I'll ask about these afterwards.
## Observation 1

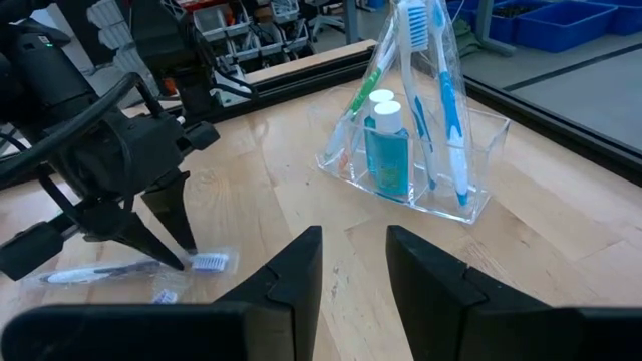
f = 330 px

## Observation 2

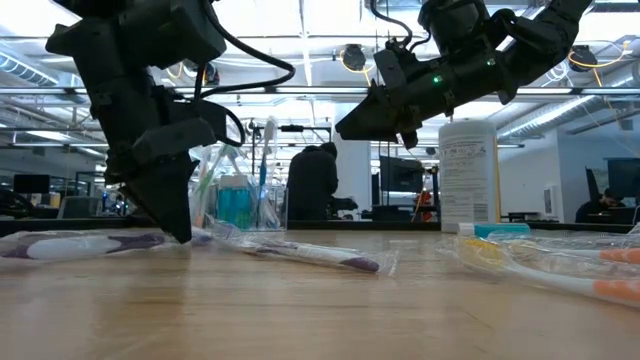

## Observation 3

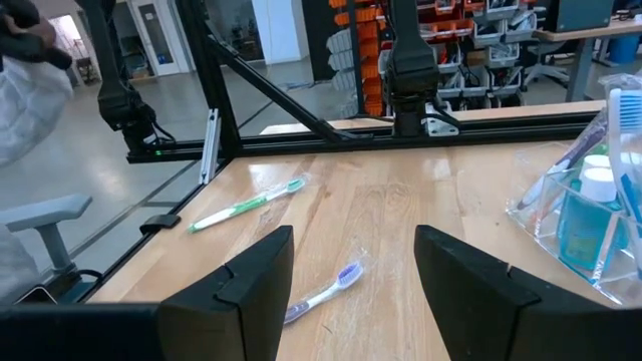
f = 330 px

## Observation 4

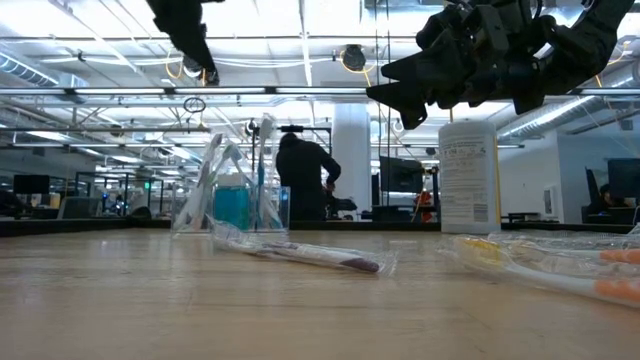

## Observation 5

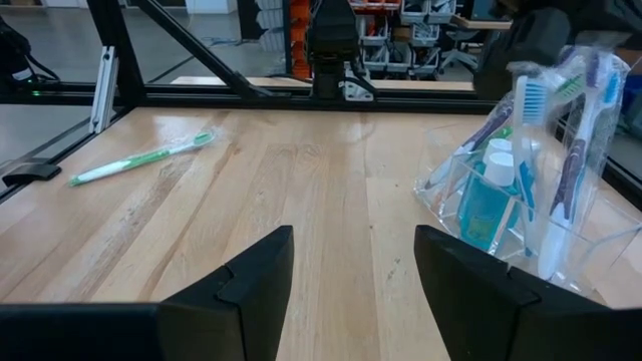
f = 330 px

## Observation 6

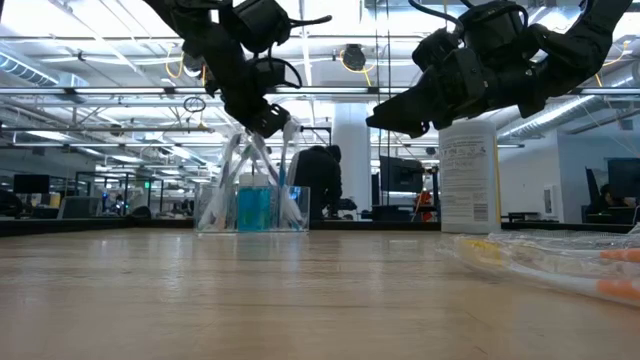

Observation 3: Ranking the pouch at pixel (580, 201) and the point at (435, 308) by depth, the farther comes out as the pouch at pixel (580, 201).
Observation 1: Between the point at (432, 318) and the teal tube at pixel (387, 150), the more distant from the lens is the teal tube at pixel (387, 150).
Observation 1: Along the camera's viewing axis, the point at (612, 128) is 1680 millimeters out.
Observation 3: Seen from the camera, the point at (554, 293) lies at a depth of 62 millimeters.
